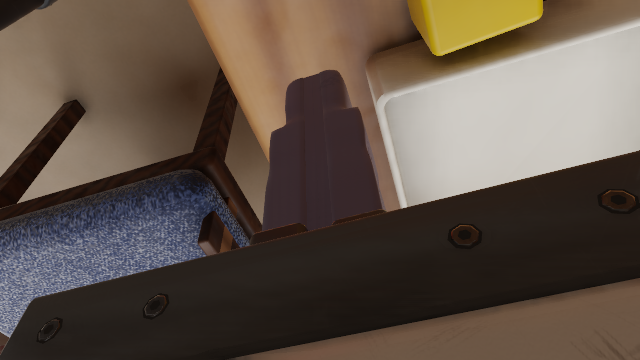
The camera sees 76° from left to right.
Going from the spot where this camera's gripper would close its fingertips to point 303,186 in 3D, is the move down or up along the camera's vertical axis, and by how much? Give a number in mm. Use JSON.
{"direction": "down", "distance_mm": 32}

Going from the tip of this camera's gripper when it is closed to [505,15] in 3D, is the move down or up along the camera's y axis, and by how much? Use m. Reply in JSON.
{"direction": "up", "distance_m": 0.042}

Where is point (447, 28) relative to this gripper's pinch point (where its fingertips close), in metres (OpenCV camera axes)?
(0.056, -0.037, 0.031)

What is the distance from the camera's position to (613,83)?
9.99 inches

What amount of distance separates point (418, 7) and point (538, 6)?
5.1 centimetres

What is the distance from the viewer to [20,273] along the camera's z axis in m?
0.632

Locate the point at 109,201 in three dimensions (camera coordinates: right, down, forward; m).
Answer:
(-0.300, 0.031, 0.581)

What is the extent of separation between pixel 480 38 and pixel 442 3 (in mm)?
26

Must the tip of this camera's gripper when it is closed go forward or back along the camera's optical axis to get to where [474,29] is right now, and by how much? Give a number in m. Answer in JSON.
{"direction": "forward", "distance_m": 0.031}

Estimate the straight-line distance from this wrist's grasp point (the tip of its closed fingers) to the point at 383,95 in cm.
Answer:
6.2

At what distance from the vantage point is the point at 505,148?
0.283 meters

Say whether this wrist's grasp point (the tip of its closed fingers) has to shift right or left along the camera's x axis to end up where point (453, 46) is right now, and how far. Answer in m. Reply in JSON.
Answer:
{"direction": "right", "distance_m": 0.061}

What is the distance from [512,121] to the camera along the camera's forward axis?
269 millimetres

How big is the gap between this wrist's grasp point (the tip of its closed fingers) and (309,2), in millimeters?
95

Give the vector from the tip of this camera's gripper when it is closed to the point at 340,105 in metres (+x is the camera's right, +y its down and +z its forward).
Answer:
(0.006, 0.008, -0.027)

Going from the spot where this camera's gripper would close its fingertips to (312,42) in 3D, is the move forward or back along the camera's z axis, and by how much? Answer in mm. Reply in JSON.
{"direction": "forward", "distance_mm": 83}

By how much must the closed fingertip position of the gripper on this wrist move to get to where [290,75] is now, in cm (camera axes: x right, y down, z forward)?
(-1.8, -3.3, 9.5)

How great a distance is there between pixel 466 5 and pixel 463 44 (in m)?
0.017

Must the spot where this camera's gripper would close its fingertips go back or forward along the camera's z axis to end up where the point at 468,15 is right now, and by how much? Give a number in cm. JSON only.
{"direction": "forward", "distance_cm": 2.7}

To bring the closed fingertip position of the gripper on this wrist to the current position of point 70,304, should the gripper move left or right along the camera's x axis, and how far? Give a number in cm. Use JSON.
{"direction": "left", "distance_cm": 4.5}
